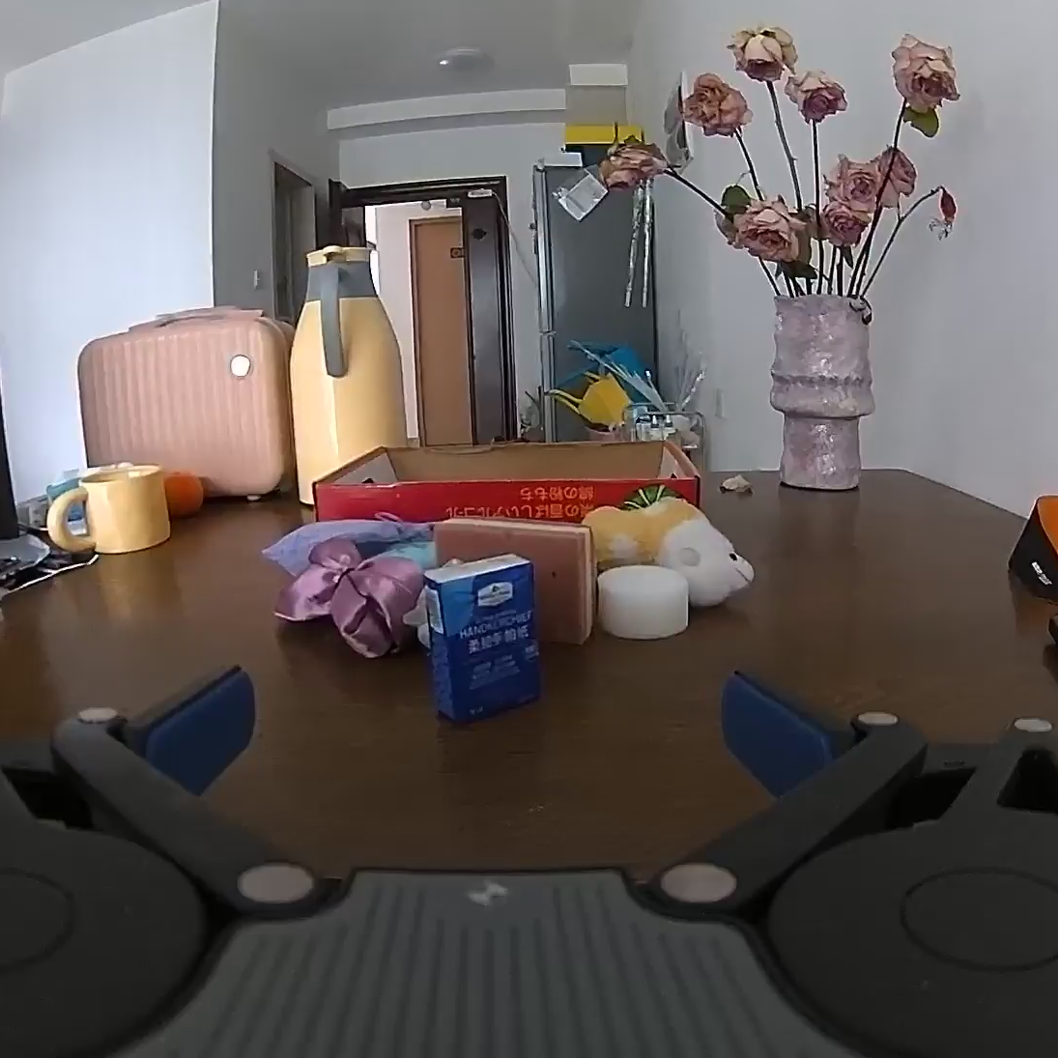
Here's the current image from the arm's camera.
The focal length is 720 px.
If this photo were mirrored by mistake, on which side of the white foam cylinder located at <642, 601> would the purple satin scrunchie appear, right or left?
Answer:
Right
Sweeping the white foam cylinder located at <642, 601> farther from the purple satin scrunchie: fingers go on which side of the white foam cylinder located at <642, 601>, left or right, in the camera view?
Answer:
Left
